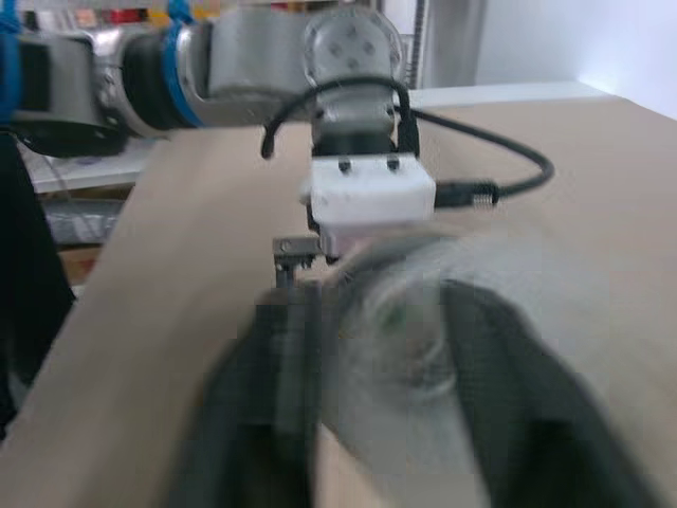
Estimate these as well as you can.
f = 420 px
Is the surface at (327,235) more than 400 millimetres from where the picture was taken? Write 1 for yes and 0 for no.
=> 0
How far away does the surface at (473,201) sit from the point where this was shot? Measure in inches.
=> About 6.8 inches from the camera.
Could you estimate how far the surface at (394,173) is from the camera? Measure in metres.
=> 0.171 metres from the camera.
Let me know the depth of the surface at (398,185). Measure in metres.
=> Approximately 0.162 metres.
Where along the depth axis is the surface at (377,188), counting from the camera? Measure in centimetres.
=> The surface at (377,188) sits about 16.1 centimetres away.
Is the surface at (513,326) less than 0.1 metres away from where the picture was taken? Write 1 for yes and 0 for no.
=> 1
